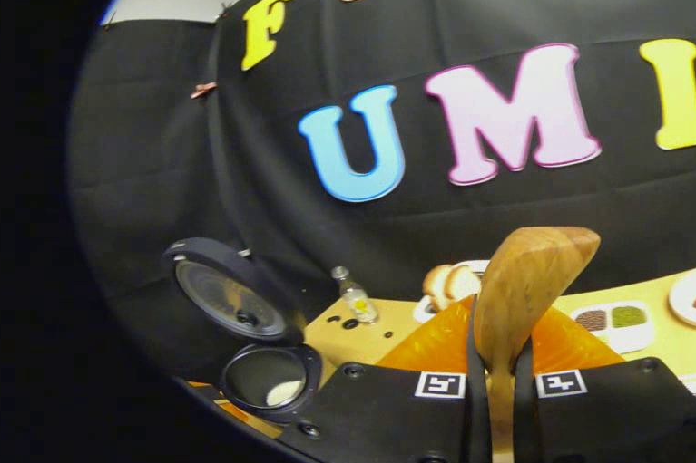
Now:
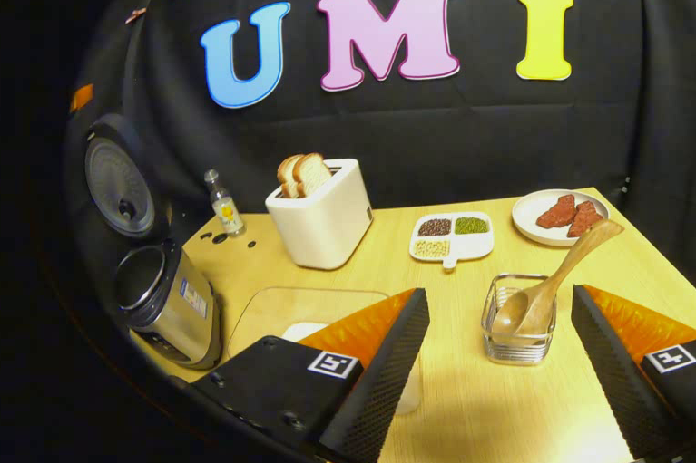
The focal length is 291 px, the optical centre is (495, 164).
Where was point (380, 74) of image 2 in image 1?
[515, 164]
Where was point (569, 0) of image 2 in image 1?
[693, 49]
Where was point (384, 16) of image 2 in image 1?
[506, 97]
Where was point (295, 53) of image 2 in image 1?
[412, 142]
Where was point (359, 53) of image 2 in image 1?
[488, 143]
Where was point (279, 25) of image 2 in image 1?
[388, 113]
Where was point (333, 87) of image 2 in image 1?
[464, 181]
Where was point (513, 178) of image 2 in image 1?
[660, 254]
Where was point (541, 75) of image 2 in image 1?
[682, 142]
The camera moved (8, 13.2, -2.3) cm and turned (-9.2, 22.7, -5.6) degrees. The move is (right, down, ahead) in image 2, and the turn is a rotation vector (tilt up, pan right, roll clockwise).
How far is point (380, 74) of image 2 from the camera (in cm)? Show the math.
Match in image 1: (515, 164)
Lens distortion: too large to triangulate
Estimated depth ≈ 63.5 cm
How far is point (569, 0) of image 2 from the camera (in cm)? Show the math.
Match in image 1: (693, 49)
Lens distortion: too large to triangulate
Estimated depth ≈ 69.1 cm
